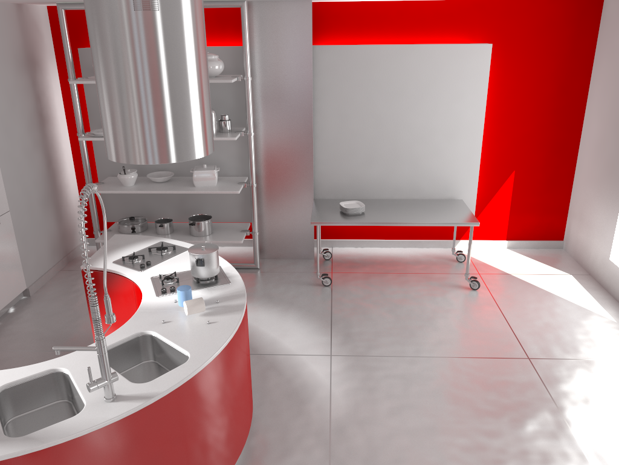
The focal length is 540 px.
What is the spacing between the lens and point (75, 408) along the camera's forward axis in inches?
99.0

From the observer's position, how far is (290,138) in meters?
5.39

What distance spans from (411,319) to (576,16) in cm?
339

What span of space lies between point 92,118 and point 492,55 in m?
4.10

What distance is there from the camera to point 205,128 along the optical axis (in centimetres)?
316

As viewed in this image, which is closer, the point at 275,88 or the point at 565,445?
the point at 565,445

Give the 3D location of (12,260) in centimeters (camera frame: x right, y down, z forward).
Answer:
(-269, 25, 485)

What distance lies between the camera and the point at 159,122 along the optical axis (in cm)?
295

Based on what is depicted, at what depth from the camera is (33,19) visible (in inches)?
203

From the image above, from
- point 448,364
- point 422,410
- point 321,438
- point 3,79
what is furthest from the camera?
point 3,79

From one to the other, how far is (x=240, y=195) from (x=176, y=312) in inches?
111

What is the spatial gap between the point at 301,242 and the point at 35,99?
299 cm

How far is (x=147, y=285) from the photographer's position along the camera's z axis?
10.9 feet

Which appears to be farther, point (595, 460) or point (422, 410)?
point (422, 410)

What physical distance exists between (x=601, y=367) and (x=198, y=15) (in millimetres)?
3663

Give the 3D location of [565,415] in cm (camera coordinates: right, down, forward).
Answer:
(166, 118, 347)

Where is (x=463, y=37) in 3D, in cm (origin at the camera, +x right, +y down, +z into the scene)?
(154, -193, 533)

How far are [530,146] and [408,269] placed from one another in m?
1.85

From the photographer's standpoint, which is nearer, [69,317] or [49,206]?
[69,317]

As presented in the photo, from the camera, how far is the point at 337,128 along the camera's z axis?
17.7 feet

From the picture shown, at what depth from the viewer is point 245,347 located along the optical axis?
3.05m

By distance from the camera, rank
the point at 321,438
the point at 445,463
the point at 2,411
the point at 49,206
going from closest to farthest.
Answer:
the point at 2,411 < the point at 445,463 < the point at 321,438 < the point at 49,206

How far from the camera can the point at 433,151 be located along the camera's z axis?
5.45m
